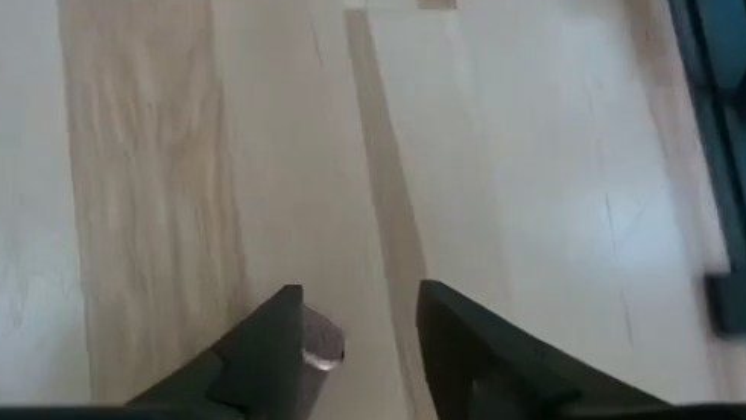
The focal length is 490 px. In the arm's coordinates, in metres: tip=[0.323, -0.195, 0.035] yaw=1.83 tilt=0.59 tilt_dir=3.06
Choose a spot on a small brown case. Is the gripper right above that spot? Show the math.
Small brown case: pixel (321, 340)
Where the gripper would land: (323, 306)
Gap right in the image ≈ -0.003 m
Gap up in the image ≈ -0.010 m
Image right, in the arm's axes = (cos(yaw), sin(yaw)) = (cos(1.83), sin(1.83)) = (-0.256, 0.967)
Image up, in the arm's axes = (-sin(yaw), cos(yaw)) = (-0.967, -0.256)
Move = gap right * image right + gap up * image up = -0.003 * (-0.256, 0.967) + (-0.010) * (-0.967, -0.256) = (0.010, 0.000) m
Goal = tip + move = (0.323, -0.195) + (0.010, 0.000) = (0.333, -0.195) m
Length of the move = sqrt(0.010^2 + 0.000^2) = 0.010 m
Lined up (within 0.02 m)? 0.010 < 0.02, so yes
